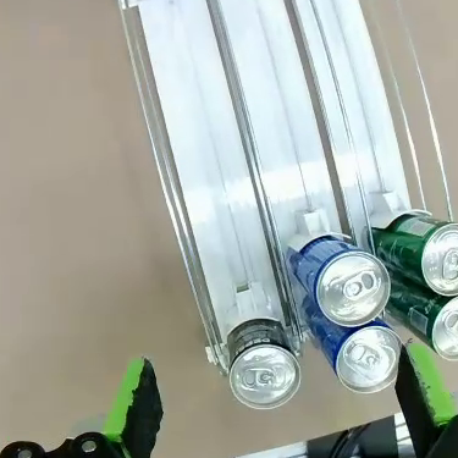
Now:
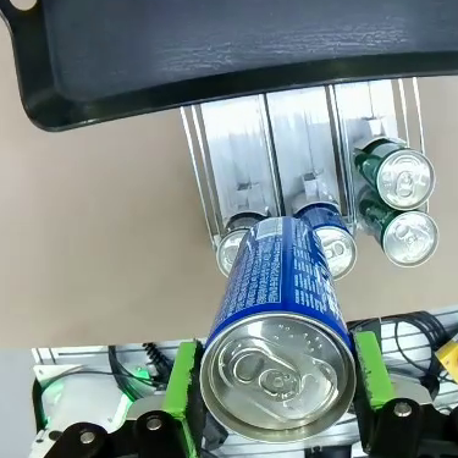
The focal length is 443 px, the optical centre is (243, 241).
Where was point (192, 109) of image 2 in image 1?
[173, 192]
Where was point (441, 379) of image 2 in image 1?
out of view
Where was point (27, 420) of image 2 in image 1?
out of view
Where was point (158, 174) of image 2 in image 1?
[135, 277]
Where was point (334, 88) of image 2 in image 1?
[335, 158]
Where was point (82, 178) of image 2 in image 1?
[44, 287]
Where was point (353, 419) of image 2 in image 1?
out of view
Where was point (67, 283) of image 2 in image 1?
[37, 411]
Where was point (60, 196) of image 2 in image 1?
[19, 308]
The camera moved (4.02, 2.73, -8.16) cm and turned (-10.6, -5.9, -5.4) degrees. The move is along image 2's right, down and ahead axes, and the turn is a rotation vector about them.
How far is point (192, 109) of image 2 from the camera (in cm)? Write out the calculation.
Same point in image 1: (173, 192)
Lens distortion: too large to triangulate
Depth by eye ≈ 48.3 cm
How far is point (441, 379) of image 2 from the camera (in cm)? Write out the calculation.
Same point in image 1: out of view, so can't triangulate
Depth by eye ≈ 71.8 cm
